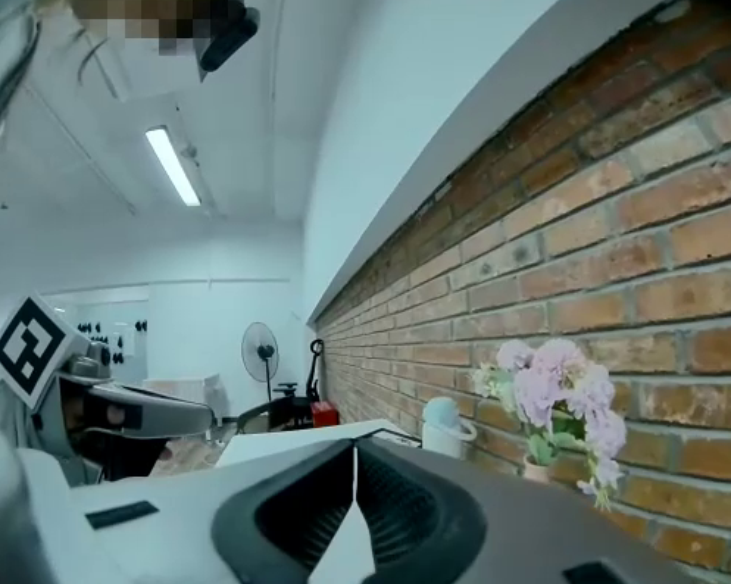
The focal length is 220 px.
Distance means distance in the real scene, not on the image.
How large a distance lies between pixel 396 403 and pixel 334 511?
76.6 cm

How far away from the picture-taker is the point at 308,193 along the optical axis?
278.0cm

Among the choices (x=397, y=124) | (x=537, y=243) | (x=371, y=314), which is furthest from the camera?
(x=371, y=314)

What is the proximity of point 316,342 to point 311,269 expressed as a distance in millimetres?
828

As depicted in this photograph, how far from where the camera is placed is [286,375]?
9.447 feet

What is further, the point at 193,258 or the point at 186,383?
the point at 193,258

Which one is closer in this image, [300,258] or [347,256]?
[347,256]

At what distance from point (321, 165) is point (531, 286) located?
1.870 metres

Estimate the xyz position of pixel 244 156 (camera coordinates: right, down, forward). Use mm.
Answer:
(-1317, -1550, 2161)

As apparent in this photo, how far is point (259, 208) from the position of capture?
10.359ft

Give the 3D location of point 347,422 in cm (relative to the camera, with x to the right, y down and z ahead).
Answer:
(-12.3, 91.5, 138.7)

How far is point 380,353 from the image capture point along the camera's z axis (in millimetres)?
923

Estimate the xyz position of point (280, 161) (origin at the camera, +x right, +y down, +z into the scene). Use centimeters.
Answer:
(-92.5, -147.5, 225.1)

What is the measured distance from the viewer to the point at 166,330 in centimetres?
255.5

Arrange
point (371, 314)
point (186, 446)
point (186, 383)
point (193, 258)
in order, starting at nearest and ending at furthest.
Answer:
point (371, 314), point (186, 446), point (186, 383), point (193, 258)

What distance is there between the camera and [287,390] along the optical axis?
221.5 cm

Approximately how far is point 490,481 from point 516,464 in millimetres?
407

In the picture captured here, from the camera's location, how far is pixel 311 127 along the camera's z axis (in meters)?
1.883

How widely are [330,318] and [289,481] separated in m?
2.071

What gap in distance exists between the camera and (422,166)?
456 millimetres

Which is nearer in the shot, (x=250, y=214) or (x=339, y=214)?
(x=339, y=214)

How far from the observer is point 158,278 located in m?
2.680

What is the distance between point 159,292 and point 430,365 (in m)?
3.890
